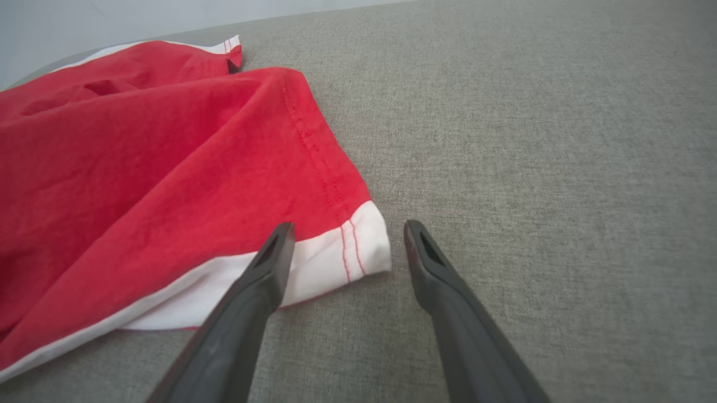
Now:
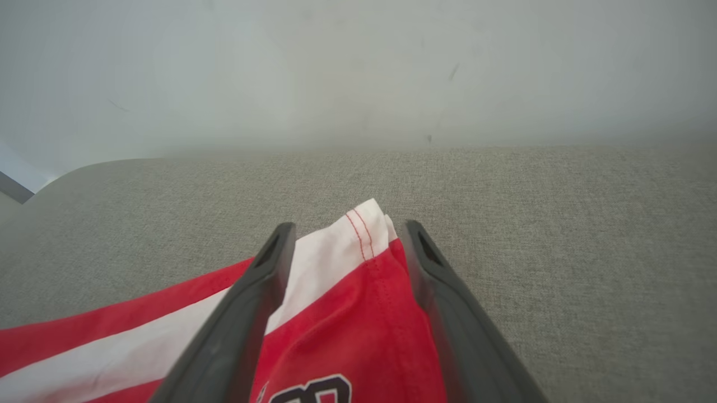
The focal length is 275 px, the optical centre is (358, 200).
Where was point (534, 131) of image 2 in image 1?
out of view
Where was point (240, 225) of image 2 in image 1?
[308, 14]
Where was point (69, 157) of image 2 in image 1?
hidden
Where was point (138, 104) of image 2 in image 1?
out of view
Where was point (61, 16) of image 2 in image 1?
out of view
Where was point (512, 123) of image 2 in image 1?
out of view
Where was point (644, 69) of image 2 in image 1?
out of view
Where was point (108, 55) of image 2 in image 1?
out of view
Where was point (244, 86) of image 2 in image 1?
out of view
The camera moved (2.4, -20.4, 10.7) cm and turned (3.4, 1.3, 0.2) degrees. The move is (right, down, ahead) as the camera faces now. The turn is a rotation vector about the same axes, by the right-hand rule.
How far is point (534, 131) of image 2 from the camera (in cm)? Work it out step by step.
In image 1: out of view, so can't triangulate
Estimated depth ≈ 30.8 cm
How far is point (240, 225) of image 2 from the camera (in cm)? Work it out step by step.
In image 1: (308, 14)
Lens distortion: small
Corrected for the turn = (308, 14) rotated by (-3.4, -1.3, -0.2) degrees = (303, 36)
Shift in y = 36 - 225 = -189 px
Pixels from centre = 36 - 200 = -164 px
Depth = (focal length · move down - pixels from centre · move ahead) / shift = (275 · (-20.4) - (-164) · 10.7) / (-189) = (-5610 - (-1754.8)) / (-189) = -3855.2 / (-189) = 20.4 cm
